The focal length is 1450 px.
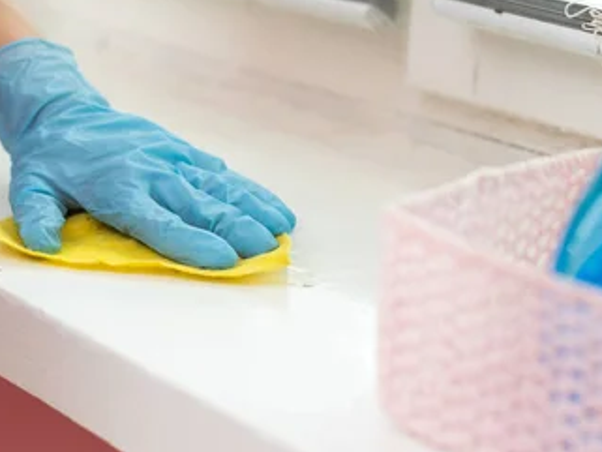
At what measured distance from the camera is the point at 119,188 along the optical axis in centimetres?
78

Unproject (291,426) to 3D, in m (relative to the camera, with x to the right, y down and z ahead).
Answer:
(0.00, 0.08, 0.57)

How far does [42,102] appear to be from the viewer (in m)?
0.86

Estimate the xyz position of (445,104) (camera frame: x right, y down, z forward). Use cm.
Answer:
(10, -8, 98)

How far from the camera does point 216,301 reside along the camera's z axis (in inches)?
28.3

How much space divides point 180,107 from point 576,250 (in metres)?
0.65

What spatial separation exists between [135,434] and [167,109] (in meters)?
0.52

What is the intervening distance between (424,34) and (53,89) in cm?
25

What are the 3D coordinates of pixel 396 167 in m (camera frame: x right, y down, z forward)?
(0.06, -0.04, 0.99)

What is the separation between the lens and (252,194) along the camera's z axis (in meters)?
0.82

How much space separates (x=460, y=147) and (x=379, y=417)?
42 centimetres

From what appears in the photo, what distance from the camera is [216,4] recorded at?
1.13 meters

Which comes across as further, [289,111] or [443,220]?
[289,111]

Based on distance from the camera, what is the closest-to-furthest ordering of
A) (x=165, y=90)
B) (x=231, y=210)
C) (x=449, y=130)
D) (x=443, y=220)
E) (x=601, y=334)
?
(x=601, y=334) → (x=443, y=220) → (x=231, y=210) → (x=449, y=130) → (x=165, y=90)

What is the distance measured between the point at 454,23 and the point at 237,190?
215 mm

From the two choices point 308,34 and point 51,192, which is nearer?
point 51,192

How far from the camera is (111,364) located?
65 cm

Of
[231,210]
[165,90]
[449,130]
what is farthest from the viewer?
[165,90]

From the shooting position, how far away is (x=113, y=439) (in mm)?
657

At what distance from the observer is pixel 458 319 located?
51 centimetres

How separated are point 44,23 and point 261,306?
681mm

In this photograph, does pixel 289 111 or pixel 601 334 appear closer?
pixel 601 334

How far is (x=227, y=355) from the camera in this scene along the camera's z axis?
0.65m
